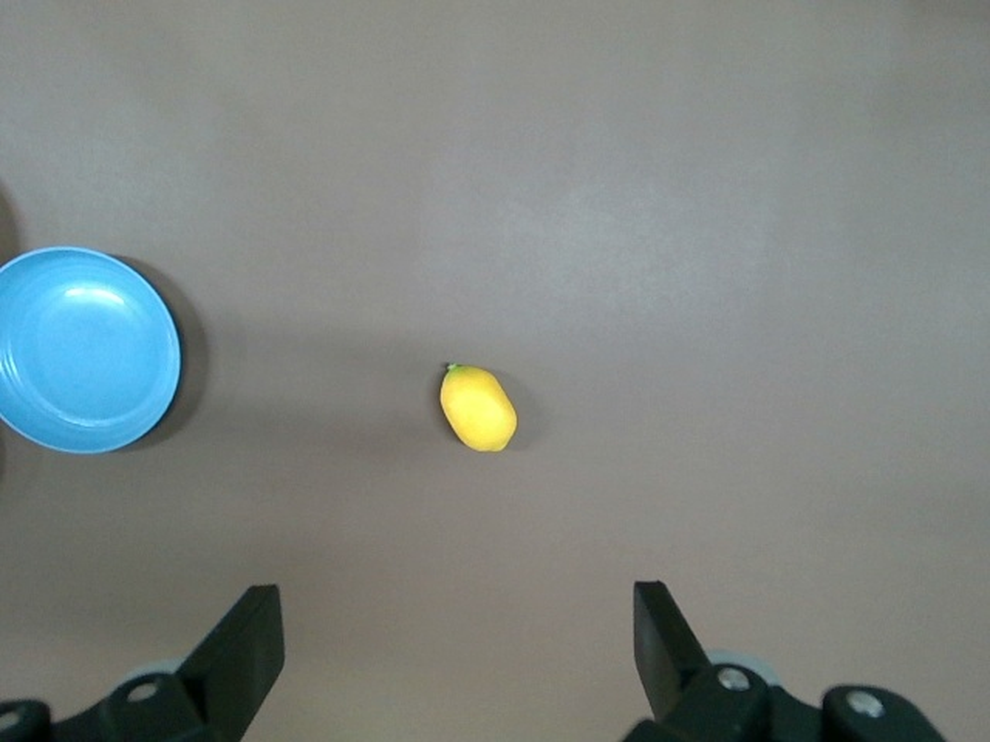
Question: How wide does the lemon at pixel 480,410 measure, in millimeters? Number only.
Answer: 56

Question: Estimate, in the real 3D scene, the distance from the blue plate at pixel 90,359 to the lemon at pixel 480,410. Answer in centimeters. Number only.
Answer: 38.4

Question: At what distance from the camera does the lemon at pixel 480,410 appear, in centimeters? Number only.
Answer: 53.8

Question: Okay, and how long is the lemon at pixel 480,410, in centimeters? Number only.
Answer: 9.3

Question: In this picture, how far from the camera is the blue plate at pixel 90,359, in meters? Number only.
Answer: 0.575

